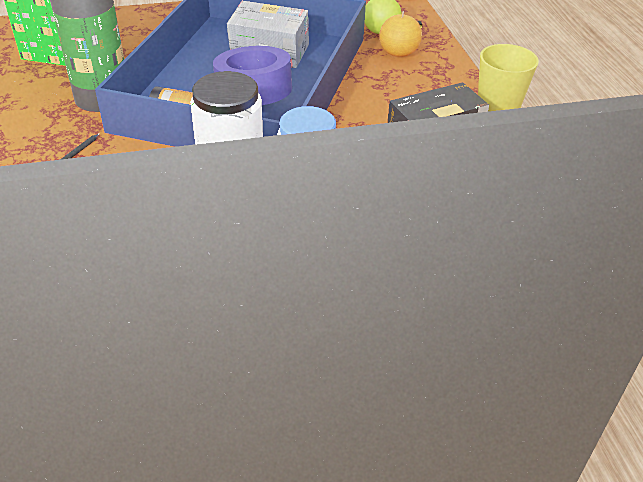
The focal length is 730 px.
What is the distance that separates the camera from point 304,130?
0.891 metres

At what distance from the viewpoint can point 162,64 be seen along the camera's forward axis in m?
1.206

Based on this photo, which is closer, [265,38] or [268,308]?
[268,308]

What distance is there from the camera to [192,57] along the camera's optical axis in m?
1.242

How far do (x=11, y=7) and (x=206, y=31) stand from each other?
0.329 metres

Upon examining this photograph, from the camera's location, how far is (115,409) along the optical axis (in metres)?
0.750

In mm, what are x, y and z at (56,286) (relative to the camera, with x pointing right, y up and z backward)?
(-227, -39, -617)

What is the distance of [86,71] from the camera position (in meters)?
1.072

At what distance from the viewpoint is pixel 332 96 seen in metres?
1.156

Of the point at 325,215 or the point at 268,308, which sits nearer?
the point at 325,215

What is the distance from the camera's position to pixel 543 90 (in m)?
2.547

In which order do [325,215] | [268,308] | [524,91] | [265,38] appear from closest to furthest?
[325,215]
[268,308]
[524,91]
[265,38]

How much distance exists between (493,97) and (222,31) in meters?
0.526

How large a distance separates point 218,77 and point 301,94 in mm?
275

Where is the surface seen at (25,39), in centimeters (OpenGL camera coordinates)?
(-49.5, 33.7, -120.1)

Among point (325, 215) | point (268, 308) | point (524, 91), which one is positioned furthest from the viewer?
point (524, 91)

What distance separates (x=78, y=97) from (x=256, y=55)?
0.928ft

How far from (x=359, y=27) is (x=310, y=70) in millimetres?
120

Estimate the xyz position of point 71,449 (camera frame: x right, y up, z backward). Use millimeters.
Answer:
(-271, -226, -781)

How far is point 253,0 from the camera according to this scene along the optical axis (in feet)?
4.288

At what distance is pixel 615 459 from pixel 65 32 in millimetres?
1313

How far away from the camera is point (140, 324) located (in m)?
0.672
